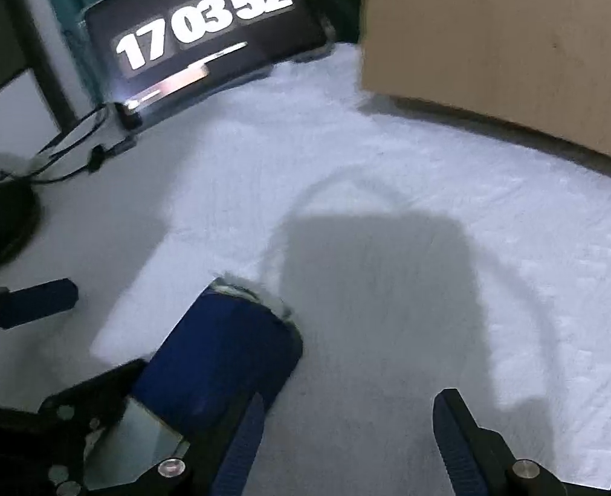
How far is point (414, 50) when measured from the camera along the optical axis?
0.21m

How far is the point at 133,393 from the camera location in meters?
0.12

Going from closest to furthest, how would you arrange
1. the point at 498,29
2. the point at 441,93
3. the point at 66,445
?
1. the point at 66,445
2. the point at 498,29
3. the point at 441,93

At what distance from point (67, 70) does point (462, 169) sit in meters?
0.56

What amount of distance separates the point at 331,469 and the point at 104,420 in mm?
82

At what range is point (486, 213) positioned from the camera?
0.574 ft

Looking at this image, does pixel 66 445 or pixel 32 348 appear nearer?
pixel 66 445

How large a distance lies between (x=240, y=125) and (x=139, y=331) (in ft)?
0.63

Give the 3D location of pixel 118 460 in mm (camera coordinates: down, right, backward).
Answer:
(71, -69, -104)

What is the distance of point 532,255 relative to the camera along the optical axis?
0.15 metres

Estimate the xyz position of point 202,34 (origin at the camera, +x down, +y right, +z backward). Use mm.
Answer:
(-230, -115, -342)

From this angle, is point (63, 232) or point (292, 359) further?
point (63, 232)

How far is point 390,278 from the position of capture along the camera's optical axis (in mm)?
159

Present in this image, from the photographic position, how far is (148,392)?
0.383 ft

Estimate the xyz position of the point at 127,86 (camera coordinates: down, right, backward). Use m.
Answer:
(-0.175, -0.189, -0.336)

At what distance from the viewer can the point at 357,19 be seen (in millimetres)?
384

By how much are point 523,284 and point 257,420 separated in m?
0.12

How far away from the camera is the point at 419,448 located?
0.11m

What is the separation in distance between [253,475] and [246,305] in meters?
0.06

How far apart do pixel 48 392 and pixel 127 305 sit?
0.07 m

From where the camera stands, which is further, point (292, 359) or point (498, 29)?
point (498, 29)

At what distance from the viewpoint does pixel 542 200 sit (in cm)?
17.4

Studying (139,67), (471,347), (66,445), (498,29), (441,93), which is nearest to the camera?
(66,445)
